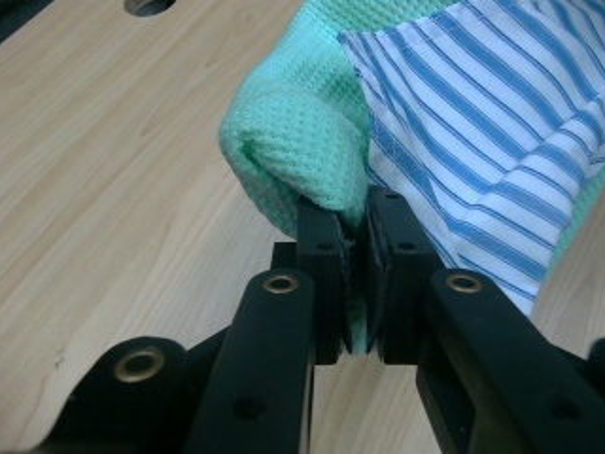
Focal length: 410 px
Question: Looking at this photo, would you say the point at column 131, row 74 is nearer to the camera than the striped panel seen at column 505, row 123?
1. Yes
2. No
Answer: 2. No

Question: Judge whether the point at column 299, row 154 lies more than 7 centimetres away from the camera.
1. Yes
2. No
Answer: 1. Yes

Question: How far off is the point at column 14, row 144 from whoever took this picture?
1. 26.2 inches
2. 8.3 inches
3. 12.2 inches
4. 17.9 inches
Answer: 3. 12.2 inches

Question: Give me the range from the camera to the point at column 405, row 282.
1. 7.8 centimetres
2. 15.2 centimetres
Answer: 1. 7.8 centimetres

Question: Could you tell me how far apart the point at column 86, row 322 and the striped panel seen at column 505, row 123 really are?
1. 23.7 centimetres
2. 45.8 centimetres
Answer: 1. 23.7 centimetres

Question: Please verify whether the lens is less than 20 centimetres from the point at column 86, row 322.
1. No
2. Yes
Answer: 1. No

